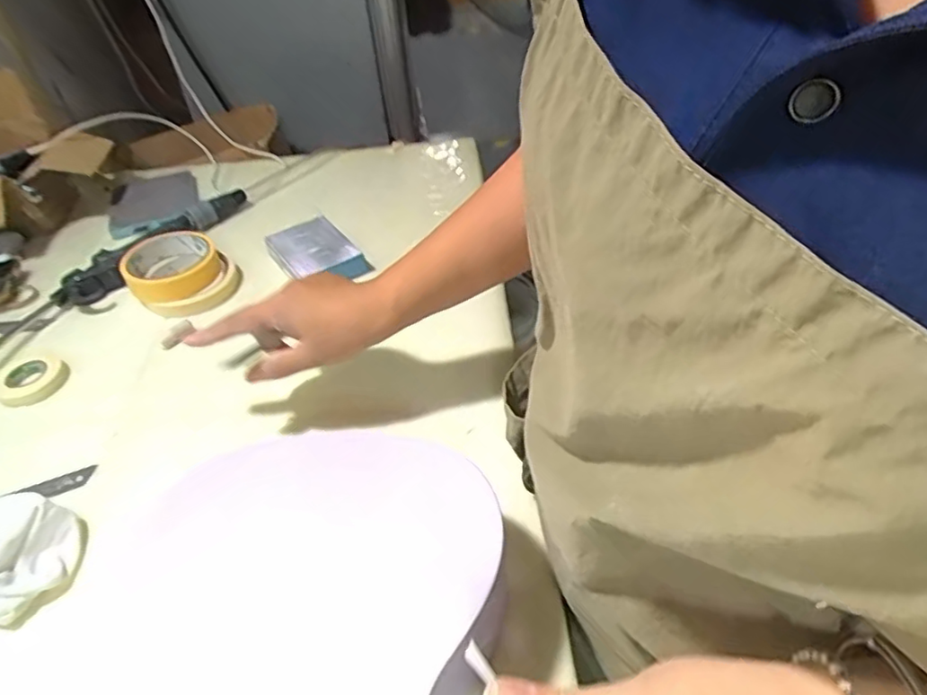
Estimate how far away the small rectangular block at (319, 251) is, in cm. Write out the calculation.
Edges: (268, 251), (361, 251)
True span ≈ 9.6 cm
Apparent span = 361 - 268 = 93 px
Focal length ≈ 630 px
Depth = focal length × true span / apparent span = 630 × 9.6 / 93 = 65.0 cm
